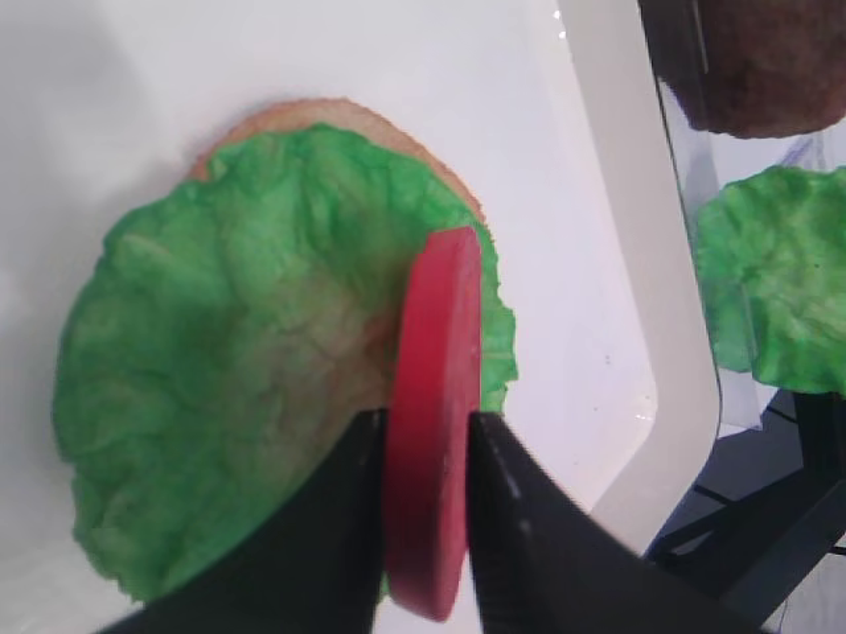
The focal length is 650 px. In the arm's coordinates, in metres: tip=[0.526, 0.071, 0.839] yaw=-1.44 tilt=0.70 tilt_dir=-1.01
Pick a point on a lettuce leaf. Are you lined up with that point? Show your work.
Lettuce leaf: at (251, 395)
Spot straight below the gripper: (328, 394)
Gap right in the picture ≈ -0.019 m
Gap up in the picture ≈ 0.003 m
Picture right, in the arm's axes = (cos(yaw), sin(yaw)) = (cos(-1.44), sin(-1.44)) = (0.130, -0.991)
Picture up, in the arm's axes = (-sin(yaw), cos(yaw)) = (0.991, 0.130)
Move = gap right · picture right + gap up · picture up = -0.019 · (0.130, -0.991) + 0.003 · (0.991, 0.130) = (0.001, 0.019) m
Target = tip + move = (0.526, 0.071) + (0.001, 0.019) = (0.527, 0.090) m
Length of the move = √(0.001² + 0.019²) = 0.019 m
Lined up (within 0.02 m)? 0.019 < 0.02, so yes
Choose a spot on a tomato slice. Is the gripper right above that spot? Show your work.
Tomato slice: at (434, 423)
Spot straight below the gripper: (328, 394)
Gap right in the picture ≈ -0.014 m, after correcting for the viewing angle (in raw pixels, the point is right of the landing spot)
Gap up in the picture ≈ 0.010 m, after correcting for the viewing angle (in raw pixels, the point is below the landing spot)
Picture right, in the arm's axes = (cos(yaw), sin(yaw)) = (cos(-1.44), sin(-1.44)) = (0.130, -0.991)
Picture up, in the arm's axes = (-sin(yaw), cos(yaw)) = (0.991, 0.130)
Move = gap right · picture right + gap up · picture up = -0.014 · (0.130, -0.991) + 0.010 · (0.991, 0.130) = (0.008, 0.015) m
Target = tip + move = (0.526, 0.071) + (0.008, 0.015) = (0.534, 0.086) m
Length of the move = √(0.008² + 0.015²) = 0.017 m
Lined up (within 0.02 m)? 0.017 < 0.02, so yes
